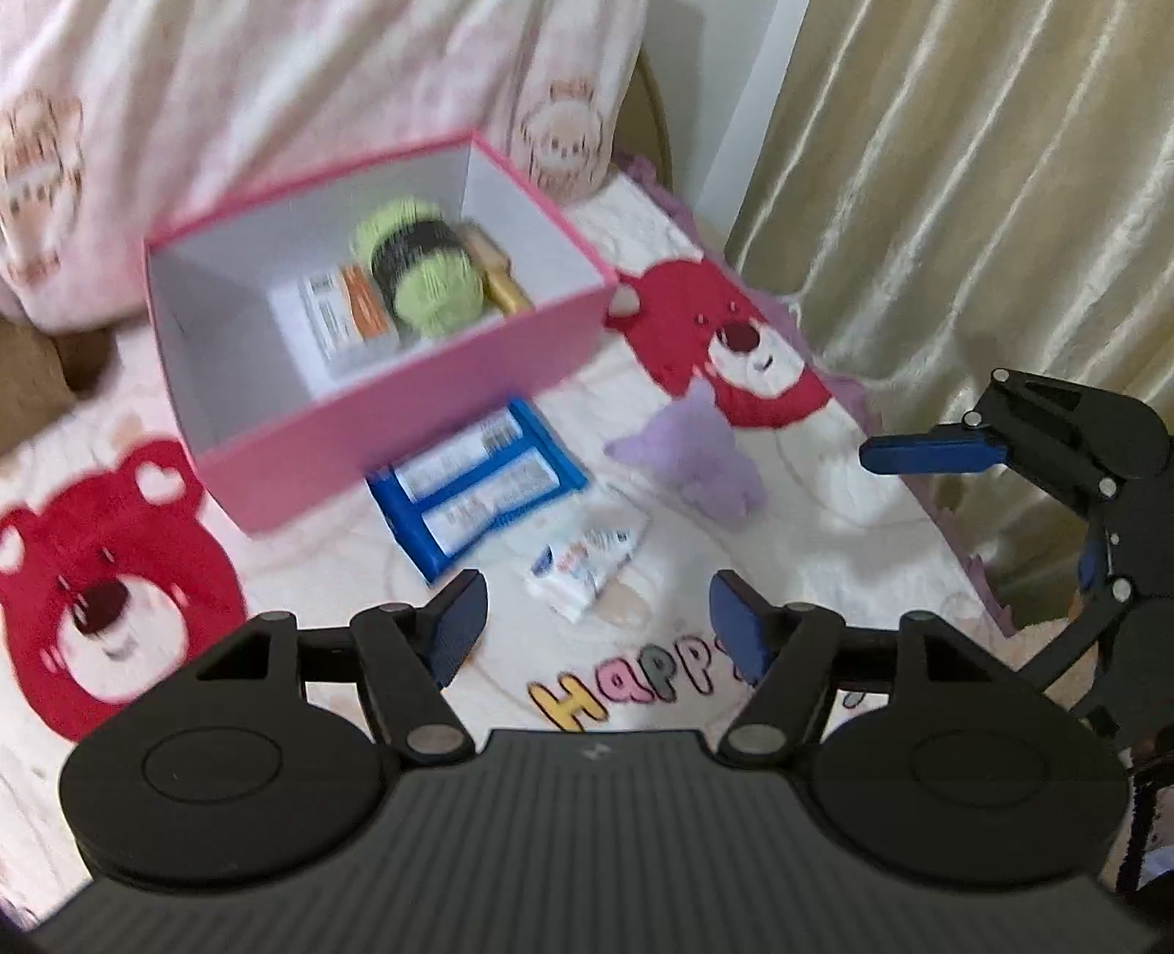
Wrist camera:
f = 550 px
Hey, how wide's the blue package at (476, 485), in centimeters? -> 7.1 centimeters
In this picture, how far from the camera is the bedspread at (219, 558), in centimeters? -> 29.9 centimeters
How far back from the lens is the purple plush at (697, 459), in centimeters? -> 38.5 centimeters
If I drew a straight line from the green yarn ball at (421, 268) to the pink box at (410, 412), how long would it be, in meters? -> 0.118 meters
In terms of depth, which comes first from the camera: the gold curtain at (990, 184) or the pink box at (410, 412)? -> the pink box
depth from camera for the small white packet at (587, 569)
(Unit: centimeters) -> 33.8 centimeters
